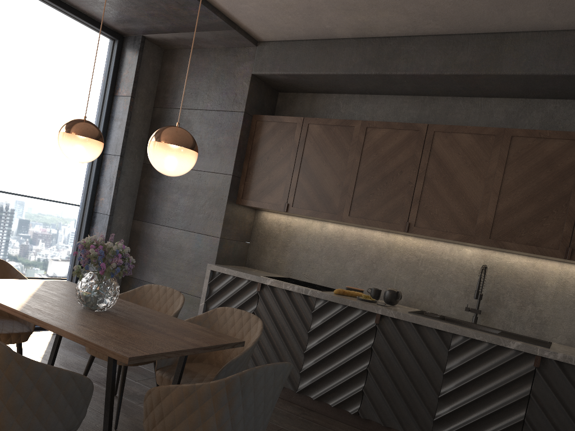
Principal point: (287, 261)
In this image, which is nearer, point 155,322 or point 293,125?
point 155,322

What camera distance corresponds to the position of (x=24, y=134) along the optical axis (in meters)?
4.39

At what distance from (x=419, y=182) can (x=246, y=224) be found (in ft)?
6.01

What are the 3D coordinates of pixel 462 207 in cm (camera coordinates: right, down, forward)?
(132, -40, 372)

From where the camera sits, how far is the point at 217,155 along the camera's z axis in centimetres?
475

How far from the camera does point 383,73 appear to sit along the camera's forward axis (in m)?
3.94

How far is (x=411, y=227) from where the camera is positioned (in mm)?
3898

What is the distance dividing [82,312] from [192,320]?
2.44 ft

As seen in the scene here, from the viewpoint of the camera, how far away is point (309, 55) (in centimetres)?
430

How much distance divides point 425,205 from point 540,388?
5.00ft

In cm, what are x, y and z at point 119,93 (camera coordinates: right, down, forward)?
(-169, -169, 499)

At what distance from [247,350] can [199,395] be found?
2.88 feet

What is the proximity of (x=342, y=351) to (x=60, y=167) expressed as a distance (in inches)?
125

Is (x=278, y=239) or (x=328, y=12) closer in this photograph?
(x=328, y=12)

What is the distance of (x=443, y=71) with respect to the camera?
3.71m

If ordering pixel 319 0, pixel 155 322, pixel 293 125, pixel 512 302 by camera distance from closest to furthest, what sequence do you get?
pixel 155 322 → pixel 319 0 → pixel 512 302 → pixel 293 125

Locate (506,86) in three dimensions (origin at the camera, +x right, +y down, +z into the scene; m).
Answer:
(1.63, -1.30, 3.69)

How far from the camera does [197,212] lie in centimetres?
482

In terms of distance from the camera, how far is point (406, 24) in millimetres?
3679

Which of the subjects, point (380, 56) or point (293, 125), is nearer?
point (380, 56)

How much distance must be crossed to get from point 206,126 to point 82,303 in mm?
2784

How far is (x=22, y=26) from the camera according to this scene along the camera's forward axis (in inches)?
165

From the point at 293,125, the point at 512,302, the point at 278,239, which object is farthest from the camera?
the point at 278,239
